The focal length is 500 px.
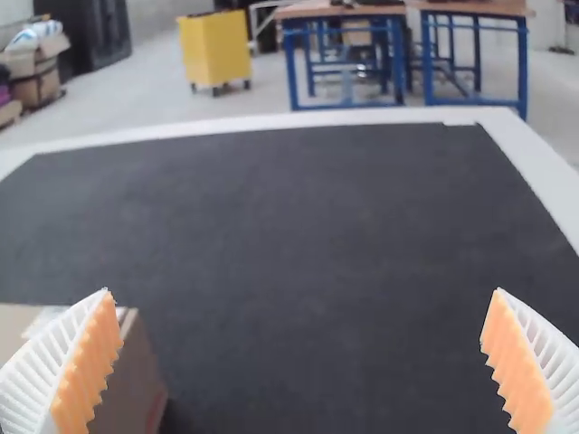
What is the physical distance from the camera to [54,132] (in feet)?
12.448

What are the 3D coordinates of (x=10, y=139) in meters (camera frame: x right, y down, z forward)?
(-2.716, -0.837, 3.915)

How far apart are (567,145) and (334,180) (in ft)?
8.781

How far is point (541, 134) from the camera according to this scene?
2910 millimetres

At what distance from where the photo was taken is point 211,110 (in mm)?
3666

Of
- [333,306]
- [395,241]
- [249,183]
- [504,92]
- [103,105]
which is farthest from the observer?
[103,105]

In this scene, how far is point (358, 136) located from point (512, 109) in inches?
105.41

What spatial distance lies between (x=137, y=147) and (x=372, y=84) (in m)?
3.237

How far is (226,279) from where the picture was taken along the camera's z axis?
50.2 centimetres

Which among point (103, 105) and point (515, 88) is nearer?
point (515, 88)

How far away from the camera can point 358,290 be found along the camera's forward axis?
46.4 centimetres

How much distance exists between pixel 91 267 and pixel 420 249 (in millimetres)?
377

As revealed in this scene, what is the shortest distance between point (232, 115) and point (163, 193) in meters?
2.843

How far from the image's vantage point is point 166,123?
3506mm

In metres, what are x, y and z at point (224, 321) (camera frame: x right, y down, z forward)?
(-0.065, 0.085, 0.441)

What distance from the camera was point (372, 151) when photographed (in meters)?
0.796

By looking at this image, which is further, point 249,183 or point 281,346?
point 249,183

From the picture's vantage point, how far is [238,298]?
47.1cm

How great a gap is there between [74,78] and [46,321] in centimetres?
691.5

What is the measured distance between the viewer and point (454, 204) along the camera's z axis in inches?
23.62

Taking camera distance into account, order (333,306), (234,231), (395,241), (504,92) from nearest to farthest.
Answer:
(333,306) → (395,241) → (234,231) → (504,92)

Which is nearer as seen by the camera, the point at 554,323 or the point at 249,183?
the point at 554,323

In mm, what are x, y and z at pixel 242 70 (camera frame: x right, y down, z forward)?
(-465, -1371, 4131)
